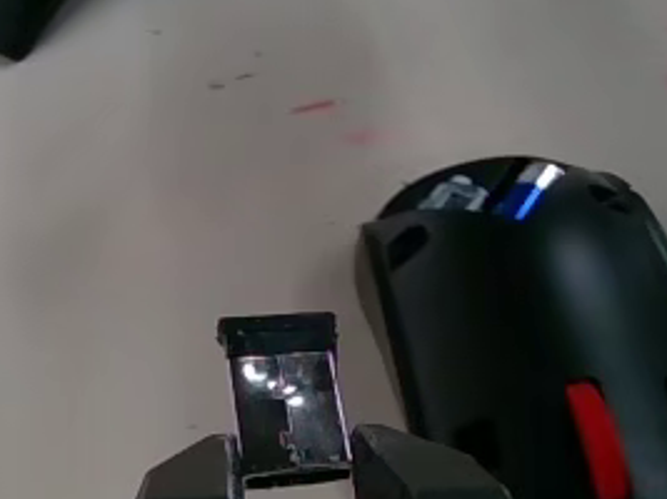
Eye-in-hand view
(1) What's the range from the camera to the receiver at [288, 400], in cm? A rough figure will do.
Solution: 11 cm
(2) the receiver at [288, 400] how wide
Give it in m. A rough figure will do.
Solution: 0.01 m
